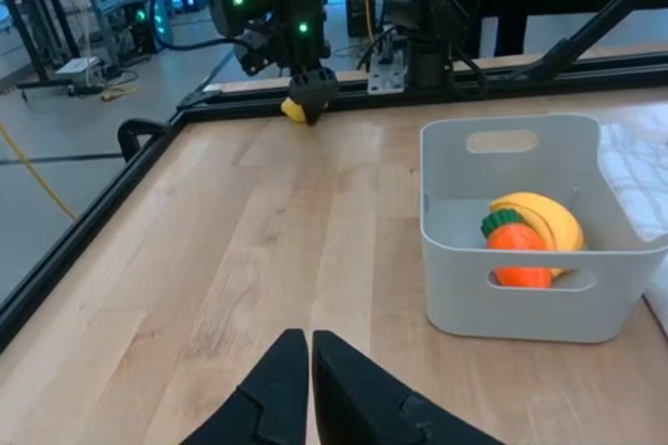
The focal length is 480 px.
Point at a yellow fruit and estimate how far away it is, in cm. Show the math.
Position in the image: (547, 215)
Endpoints: (507, 195), (582, 245)
Size in pixels = √((582 − 507)² + (245 − 195)²) = 90 px
Real size ≈ 6.8 cm
Distance from the camera = focal length × real size ÷ size in pixels = 480 × 6.8 ÷ 90 = 36.3 cm
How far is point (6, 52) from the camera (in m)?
5.671
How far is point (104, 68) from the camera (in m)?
4.928
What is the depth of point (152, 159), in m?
0.669
